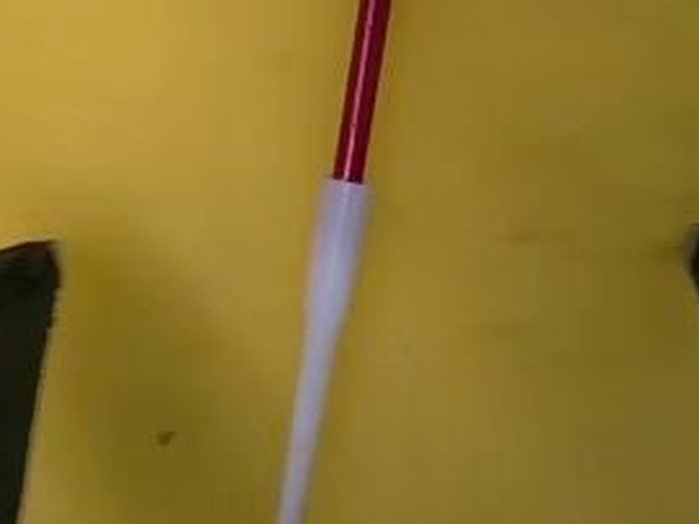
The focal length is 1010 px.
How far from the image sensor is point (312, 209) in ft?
0.341

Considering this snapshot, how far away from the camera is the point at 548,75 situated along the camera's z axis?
10.2 cm

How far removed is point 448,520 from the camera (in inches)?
4.45

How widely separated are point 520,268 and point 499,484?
0.079 feet

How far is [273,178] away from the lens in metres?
0.103

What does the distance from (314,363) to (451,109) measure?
3.0cm

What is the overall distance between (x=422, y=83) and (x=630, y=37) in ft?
0.070

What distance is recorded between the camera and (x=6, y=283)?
0.086 m

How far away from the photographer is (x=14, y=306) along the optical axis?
86 mm

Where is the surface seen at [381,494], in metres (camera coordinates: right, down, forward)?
(0.003, 0.025, 0.112)

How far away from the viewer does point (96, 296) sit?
0.344ft

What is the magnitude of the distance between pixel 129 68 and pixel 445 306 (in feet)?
0.135

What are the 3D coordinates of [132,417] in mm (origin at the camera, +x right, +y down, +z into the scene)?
(-23, 16, 108)

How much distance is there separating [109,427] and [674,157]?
0.215ft

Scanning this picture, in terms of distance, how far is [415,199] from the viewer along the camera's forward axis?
0.342 feet

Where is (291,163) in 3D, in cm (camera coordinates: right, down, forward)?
(-0.6, -1.0, 10.3)

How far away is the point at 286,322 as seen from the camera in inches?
4.20

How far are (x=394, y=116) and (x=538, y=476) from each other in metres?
0.042
